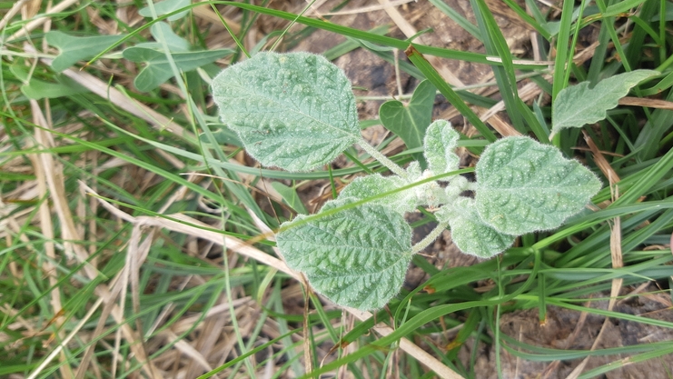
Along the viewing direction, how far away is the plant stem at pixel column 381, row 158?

13.3 centimetres

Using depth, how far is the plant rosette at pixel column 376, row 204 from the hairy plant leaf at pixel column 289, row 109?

3.0 centimetres

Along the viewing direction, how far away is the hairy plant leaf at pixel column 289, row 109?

13.1 centimetres

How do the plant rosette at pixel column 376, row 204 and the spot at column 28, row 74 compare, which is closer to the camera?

the plant rosette at pixel column 376, row 204

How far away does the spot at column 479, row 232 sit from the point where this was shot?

12.6 centimetres

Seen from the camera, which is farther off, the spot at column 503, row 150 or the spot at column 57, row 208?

the spot at column 57, row 208

